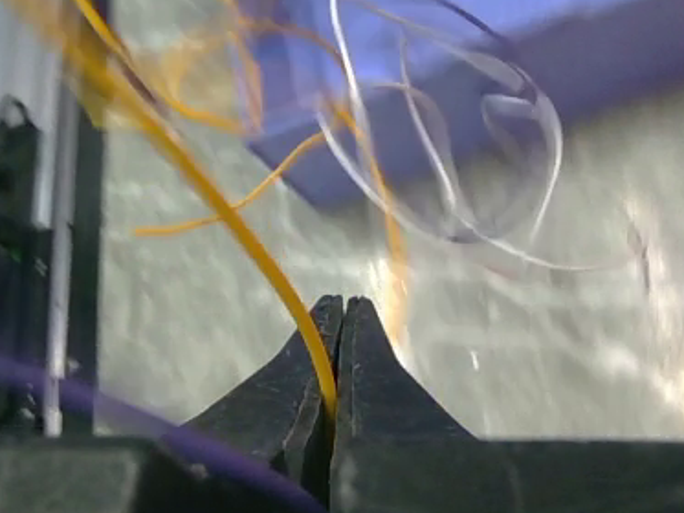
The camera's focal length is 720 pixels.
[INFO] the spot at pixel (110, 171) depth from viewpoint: 45 cm
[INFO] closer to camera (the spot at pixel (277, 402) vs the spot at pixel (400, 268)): The spot at pixel (277, 402)
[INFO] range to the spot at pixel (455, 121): 33 cm
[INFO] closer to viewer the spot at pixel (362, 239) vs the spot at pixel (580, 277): The spot at pixel (580, 277)
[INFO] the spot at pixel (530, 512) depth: 3 cm
